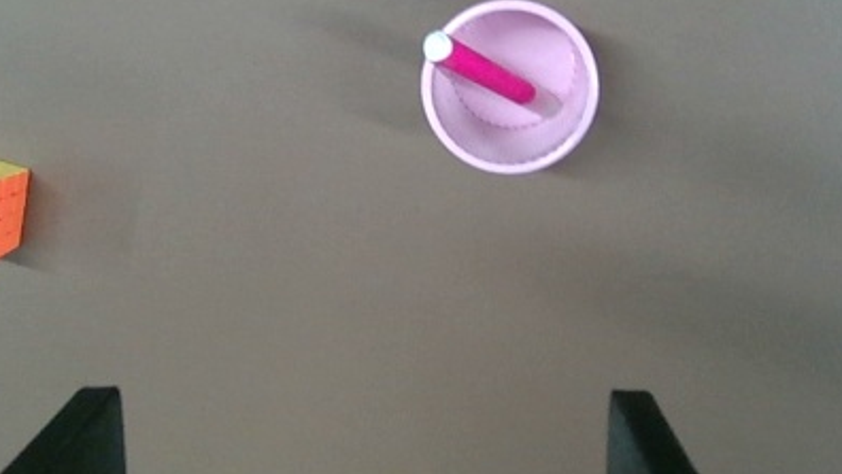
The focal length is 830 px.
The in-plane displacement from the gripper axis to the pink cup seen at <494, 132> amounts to 5.6 centimeters right and 3.1 centimeters up.
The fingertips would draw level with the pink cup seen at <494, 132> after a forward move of 33.8 centimeters.
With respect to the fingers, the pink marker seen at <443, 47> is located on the right.
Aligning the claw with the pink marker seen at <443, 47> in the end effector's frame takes 2.2 centimeters right and 8.1 centimeters up.
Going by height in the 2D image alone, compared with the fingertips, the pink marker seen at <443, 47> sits higher.
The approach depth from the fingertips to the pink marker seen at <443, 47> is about 24.9 centimeters.
